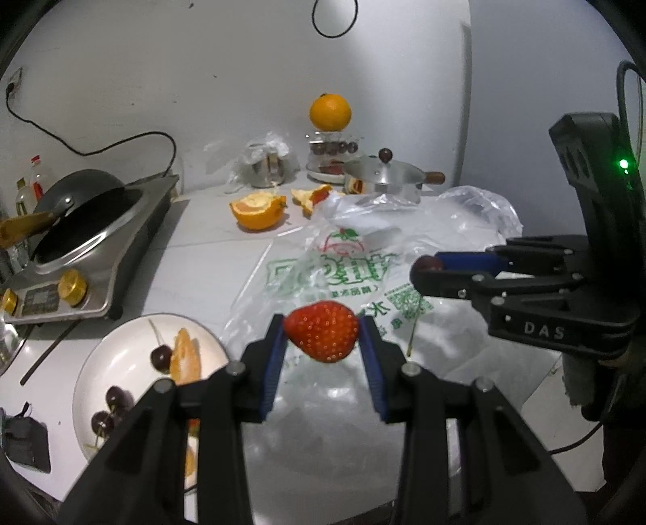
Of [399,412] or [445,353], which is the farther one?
[445,353]

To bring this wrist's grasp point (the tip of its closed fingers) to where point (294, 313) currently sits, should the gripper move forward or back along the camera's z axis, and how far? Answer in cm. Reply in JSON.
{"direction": "back", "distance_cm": 1.9}

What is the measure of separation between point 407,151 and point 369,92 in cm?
24.6

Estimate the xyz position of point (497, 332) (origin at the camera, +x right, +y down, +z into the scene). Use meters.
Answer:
(0.080, 0.032, 0.088)

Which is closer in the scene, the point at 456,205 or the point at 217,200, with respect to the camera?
the point at 456,205

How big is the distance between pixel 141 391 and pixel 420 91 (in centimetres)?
95.4

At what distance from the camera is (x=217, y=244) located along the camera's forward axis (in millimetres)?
374

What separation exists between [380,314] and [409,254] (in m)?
0.100

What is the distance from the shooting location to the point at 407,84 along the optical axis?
0.597m

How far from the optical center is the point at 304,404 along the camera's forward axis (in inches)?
7.00

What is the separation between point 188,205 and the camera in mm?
511

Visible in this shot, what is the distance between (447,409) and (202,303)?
0.279 m

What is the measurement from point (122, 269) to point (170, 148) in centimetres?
41.4

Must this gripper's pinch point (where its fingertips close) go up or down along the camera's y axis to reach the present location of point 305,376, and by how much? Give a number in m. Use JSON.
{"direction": "down", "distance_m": 0.067}

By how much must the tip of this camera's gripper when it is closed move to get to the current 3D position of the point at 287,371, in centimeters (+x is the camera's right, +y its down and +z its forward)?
(-3.0, 6.4, 7.4)

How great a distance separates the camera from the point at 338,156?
1.760 feet

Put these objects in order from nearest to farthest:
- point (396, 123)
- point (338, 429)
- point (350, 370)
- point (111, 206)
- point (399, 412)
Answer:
point (399, 412) → point (338, 429) → point (350, 370) → point (111, 206) → point (396, 123)

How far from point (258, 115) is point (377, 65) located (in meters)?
0.378

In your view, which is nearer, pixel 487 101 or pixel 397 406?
pixel 397 406

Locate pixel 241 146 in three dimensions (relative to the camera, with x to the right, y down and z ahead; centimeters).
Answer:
(-20.9, -29.8, 57.3)

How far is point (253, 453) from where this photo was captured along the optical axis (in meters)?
0.141

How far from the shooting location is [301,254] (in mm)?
274

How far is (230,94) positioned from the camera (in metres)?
0.484

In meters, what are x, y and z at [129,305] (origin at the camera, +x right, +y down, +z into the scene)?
(-0.265, 0.061, 0.263)

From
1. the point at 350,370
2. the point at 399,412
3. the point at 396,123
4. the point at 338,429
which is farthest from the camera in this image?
the point at 396,123

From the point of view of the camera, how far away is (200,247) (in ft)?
1.208

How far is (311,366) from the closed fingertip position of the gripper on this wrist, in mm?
100
